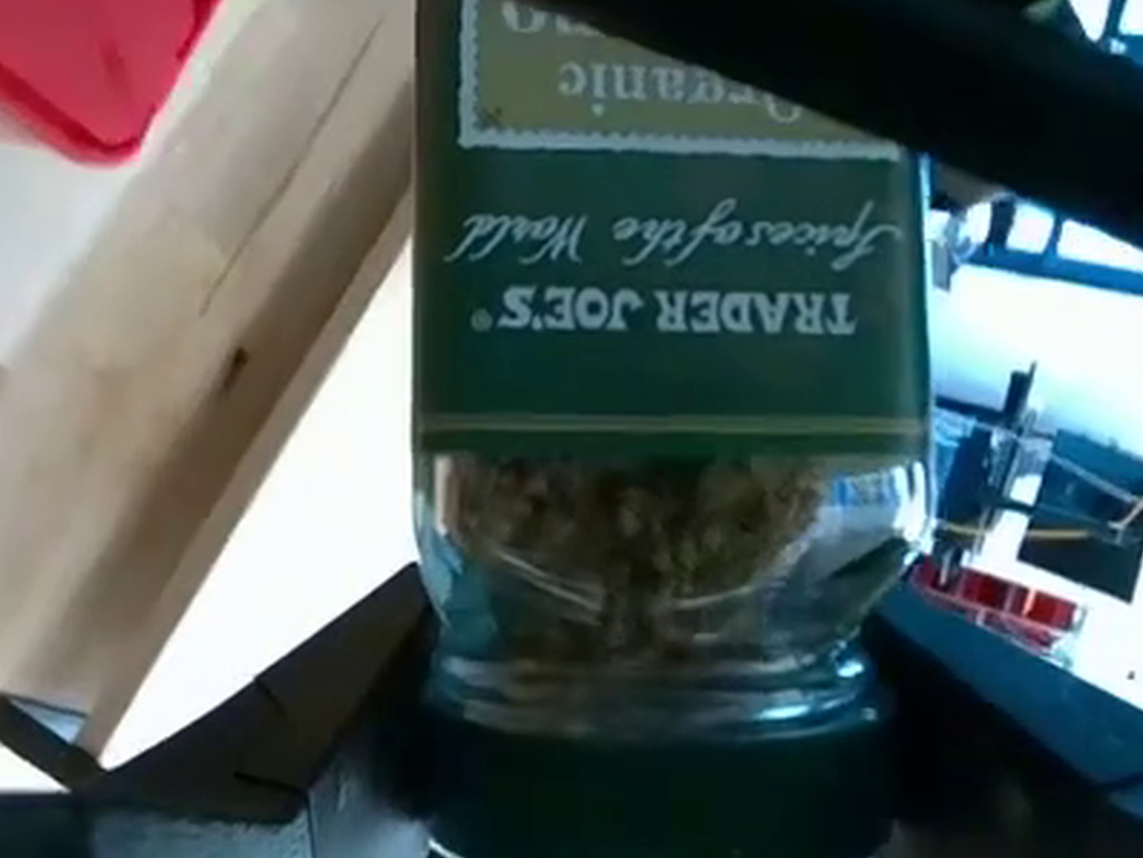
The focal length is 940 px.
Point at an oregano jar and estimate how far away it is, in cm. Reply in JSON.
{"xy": [669, 413], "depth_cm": 7.2}
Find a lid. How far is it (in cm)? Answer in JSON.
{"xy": [721, 813], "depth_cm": 7.0}
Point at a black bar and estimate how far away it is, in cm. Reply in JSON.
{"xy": [893, 33], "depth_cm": 4.5}
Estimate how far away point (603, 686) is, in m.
0.074
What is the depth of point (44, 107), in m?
0.162
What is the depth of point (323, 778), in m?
0.062
